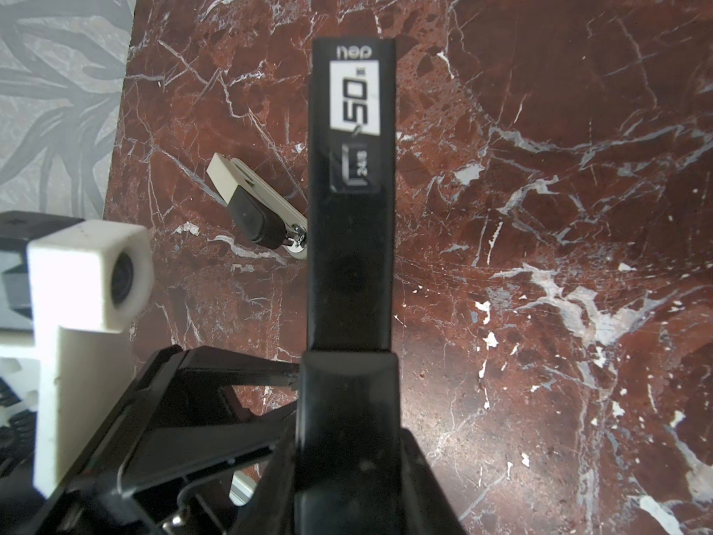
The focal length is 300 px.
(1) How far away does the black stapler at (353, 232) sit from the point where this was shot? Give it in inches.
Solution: ~3.1 in.
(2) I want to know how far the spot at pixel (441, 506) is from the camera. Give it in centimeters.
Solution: ~6.3 cm.
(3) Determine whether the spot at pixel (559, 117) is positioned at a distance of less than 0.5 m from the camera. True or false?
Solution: True.
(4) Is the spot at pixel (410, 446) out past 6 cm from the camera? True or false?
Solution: True.
